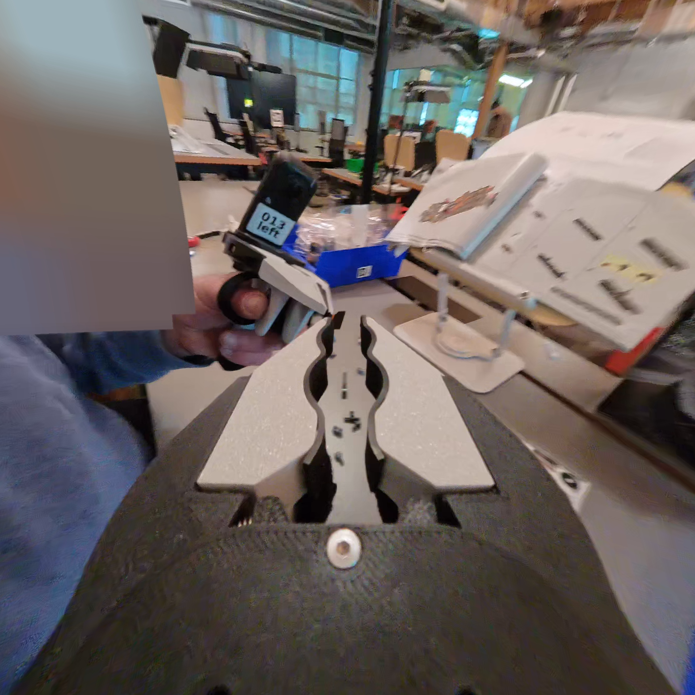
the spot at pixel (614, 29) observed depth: 480 centimetres
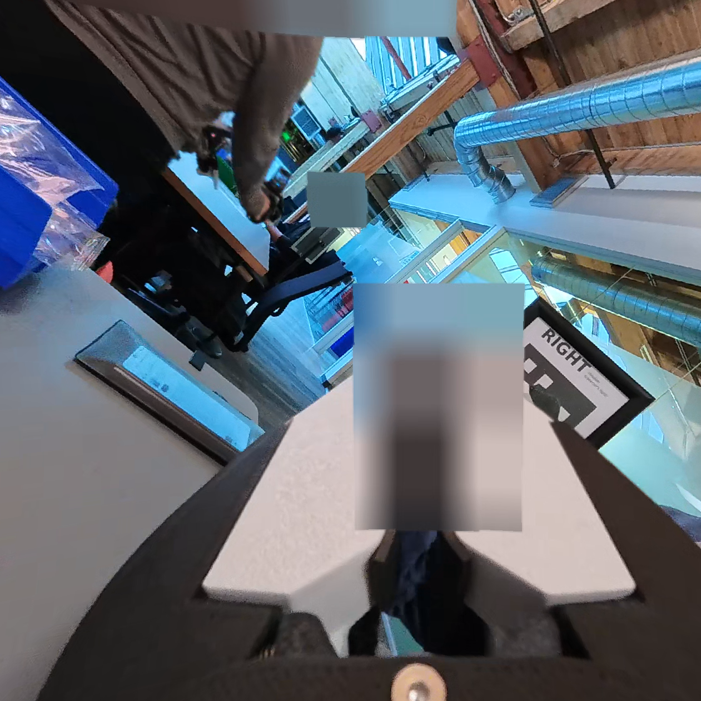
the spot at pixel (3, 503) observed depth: 29 centimetres
